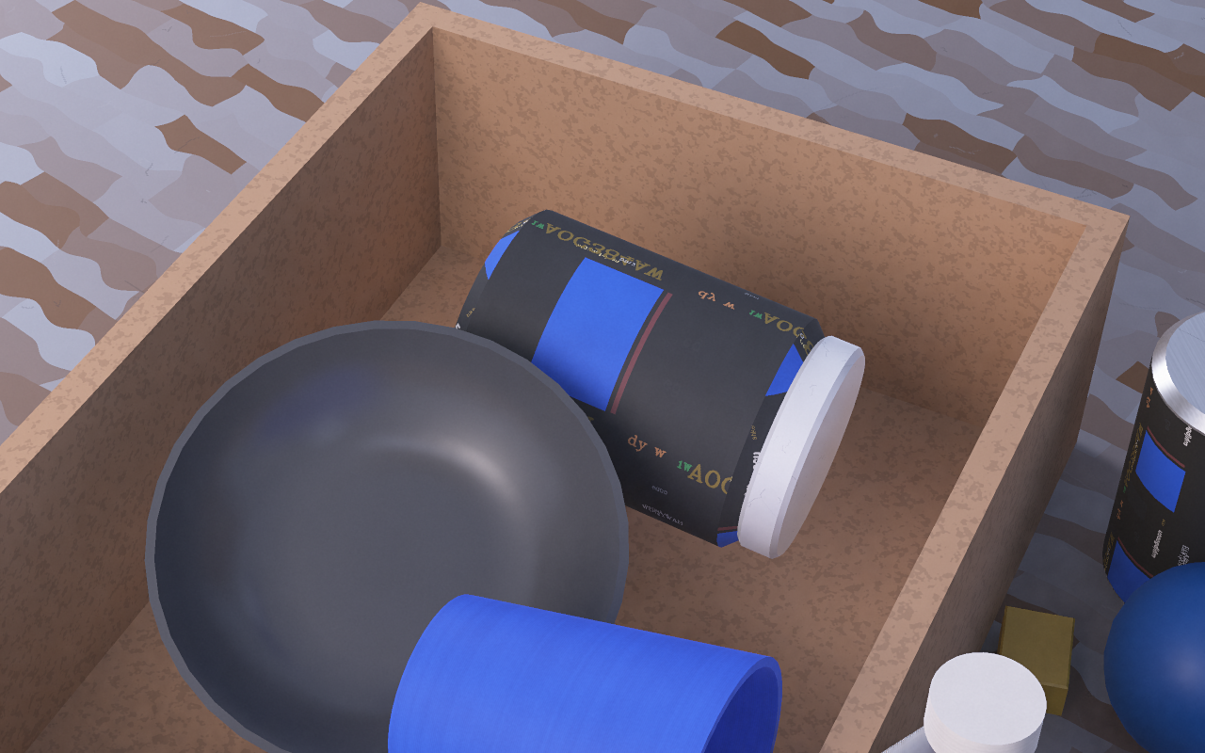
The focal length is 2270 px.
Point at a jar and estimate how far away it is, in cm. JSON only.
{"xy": [675, 376], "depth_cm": 75.5}
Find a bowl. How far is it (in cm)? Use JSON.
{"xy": [369, 522], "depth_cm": 75.7}
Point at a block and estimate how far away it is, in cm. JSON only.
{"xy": [1040, 649], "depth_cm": 82.3}
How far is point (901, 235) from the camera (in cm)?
87.8
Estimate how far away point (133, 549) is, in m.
0.825
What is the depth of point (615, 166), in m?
0.922
